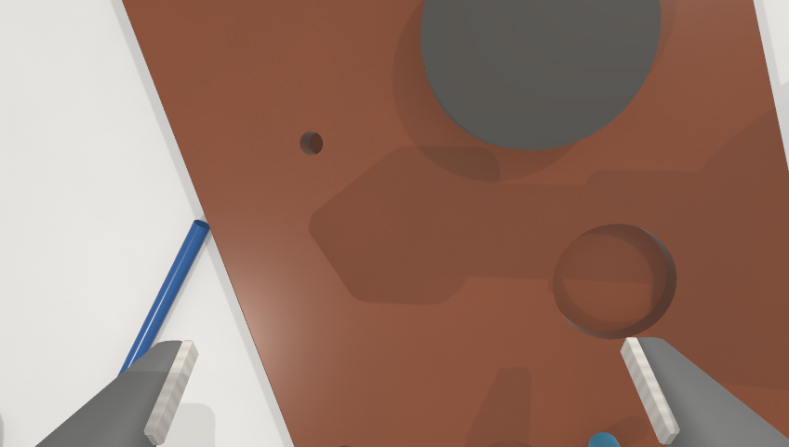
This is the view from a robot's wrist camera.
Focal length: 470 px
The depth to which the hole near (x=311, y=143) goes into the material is 10 mm.
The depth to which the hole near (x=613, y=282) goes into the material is 5 mm.
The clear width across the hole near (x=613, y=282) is 31 mm.
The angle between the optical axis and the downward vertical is 11 deg.
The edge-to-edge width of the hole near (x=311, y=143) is 6 mm.
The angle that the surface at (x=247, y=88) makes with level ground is 0 deg.
